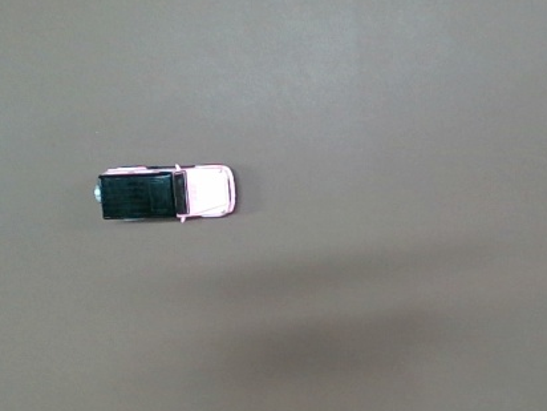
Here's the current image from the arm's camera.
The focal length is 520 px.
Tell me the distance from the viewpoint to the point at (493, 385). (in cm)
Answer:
54.2 cm or so.
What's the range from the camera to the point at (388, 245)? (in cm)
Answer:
Maybe 53.6 cm.
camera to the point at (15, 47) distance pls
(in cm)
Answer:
Depth: 55.0 cm.
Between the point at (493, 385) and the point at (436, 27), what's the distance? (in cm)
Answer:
roughly 38.8 cm
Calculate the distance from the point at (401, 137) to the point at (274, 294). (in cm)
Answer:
About 21.3 cm, straight-line.
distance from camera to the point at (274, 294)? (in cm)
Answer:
Roughly 55.4 cm from the viewpoint.
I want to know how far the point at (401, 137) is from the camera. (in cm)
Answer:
Its depth is about 52.2 cm.
